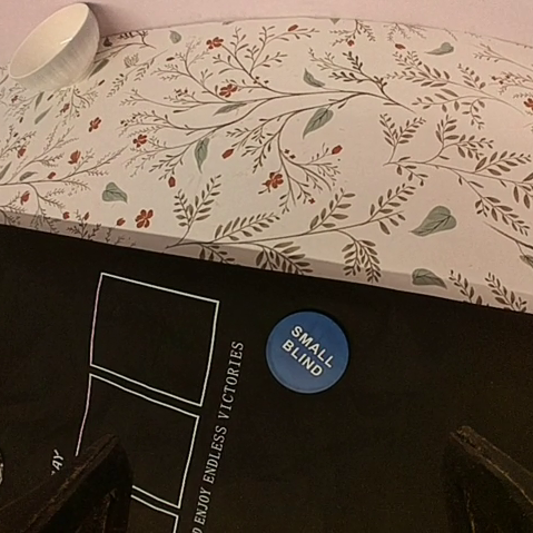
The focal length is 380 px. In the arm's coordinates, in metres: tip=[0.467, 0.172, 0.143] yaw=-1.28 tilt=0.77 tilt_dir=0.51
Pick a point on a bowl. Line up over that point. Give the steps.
Bowl: pixel (52, 59)
Going straight down, the gripper lands at: (331, 415)
Error right in the picture ≈ -0.245 m
Error up in the picture ≈ 0.314 m
Picture right, in the arm's axes = (cos(yaw), sin(yaw)) = (cos(-1.28), sin(-1.28)) = (0.287, -0.958)
Picture up, in the arm's axes = (-sin(yaw), cos(yaw)) = (0.958, 0.287)
Move = error right × picture right + error up × picture up = -0.245 × (0.287, -0.958) + 0.314 × (0.958, 0.287) = (0.230, 0.325) m
New position = tip + move = (0.467, 0.172) + (0.230, 0.325) = (0.697, 0.497) m
Distance to move = √(0.230² + 0.325²) = 0.398 m
Lined up already (within 0.02 m)? 0.398 ≥ 0.02, so no
